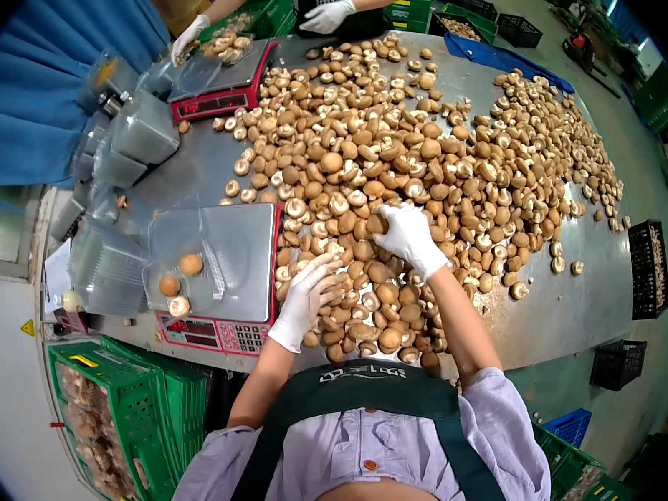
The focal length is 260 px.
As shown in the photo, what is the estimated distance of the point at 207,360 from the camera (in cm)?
51.1

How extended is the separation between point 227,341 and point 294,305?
0.737 feet

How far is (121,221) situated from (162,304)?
0.43m

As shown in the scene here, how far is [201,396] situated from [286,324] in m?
0.55

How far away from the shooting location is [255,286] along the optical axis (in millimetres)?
435

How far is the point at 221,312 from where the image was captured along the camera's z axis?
16.76 inches

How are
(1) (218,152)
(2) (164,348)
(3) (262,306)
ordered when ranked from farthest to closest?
(1) (218,152) → (2) (164,348) → (3) (262,306)

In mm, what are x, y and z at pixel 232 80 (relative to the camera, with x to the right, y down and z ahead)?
(-277, -478, 562)

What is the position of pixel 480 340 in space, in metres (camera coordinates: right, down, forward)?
(0.220, 0.132, 0.320)

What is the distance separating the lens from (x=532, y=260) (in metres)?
0.49

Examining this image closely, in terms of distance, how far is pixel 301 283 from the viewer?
37.0 cm

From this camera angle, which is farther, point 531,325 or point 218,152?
point 218,152

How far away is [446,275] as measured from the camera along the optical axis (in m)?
0.37

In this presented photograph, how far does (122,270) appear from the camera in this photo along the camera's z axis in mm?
395

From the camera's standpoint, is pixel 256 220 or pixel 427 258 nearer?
pixel 427 258

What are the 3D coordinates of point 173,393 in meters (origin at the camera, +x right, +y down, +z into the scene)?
(-0.434, 0.388, 0.518)

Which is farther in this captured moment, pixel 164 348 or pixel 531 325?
pixel 164 348

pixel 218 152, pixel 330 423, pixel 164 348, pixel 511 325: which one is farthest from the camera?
pixel 218 152

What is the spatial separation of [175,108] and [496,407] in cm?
99.5

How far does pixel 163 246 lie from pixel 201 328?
7.75 inches

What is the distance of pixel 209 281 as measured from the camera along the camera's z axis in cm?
43.7

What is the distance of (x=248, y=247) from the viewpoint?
453mm

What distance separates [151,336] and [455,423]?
0.70 metres
